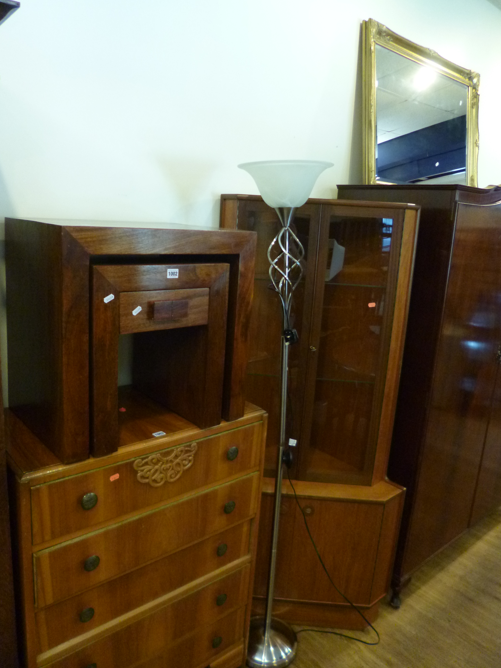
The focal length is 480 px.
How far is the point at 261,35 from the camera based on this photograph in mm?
1667

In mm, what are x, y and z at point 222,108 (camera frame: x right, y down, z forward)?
(-95, -759, 1631)

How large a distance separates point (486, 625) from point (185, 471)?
153 cm

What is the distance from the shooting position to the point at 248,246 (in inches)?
49.9

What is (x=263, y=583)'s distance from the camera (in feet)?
5.98

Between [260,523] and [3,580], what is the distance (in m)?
0.91

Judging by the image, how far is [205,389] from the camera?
1.28 m

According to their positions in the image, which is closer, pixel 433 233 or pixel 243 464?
pixel 243 464

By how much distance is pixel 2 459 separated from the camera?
3.32 feet

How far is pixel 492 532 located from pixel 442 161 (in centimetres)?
195

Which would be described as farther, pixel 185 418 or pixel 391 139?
pixel 391 139

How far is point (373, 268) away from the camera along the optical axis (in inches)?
69.0

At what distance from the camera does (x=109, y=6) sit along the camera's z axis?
52.5 inches

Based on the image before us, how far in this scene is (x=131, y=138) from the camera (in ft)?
4.77

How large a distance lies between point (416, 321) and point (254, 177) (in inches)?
33.7

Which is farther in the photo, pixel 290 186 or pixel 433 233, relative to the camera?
pixel 433 233

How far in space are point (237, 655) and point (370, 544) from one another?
610mm

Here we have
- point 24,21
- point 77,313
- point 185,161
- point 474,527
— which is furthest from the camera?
point 474,527

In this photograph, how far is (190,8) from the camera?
4.87 feet

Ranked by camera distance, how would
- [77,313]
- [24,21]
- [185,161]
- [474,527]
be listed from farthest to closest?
[474,527], [185,161], [24,21], [77,313]

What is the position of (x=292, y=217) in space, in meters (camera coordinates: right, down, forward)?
(0.14, -0.38, 1.58)

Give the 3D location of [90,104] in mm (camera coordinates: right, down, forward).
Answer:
(-449, -642, 1358)

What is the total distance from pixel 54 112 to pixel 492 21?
2.34 m
